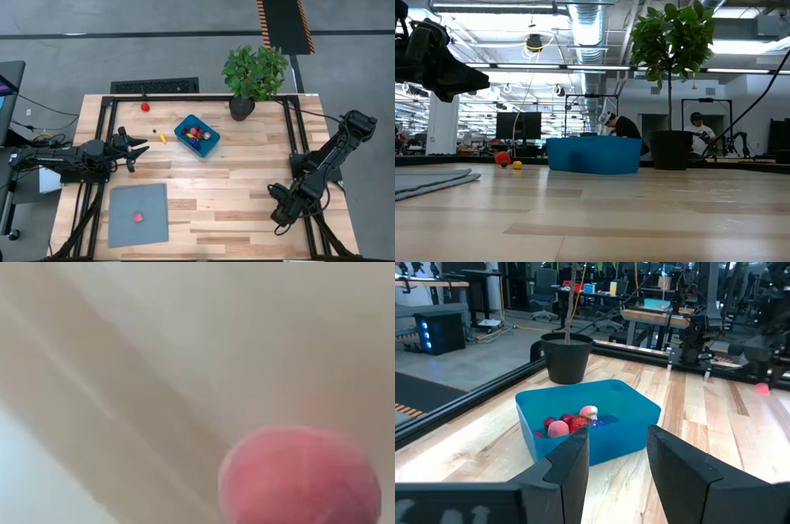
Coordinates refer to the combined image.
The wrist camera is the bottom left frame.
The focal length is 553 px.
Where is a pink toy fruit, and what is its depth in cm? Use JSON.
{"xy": [298, 506], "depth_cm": 9.5}
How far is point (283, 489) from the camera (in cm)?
9.5
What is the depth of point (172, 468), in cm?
13.3
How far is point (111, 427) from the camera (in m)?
0.131
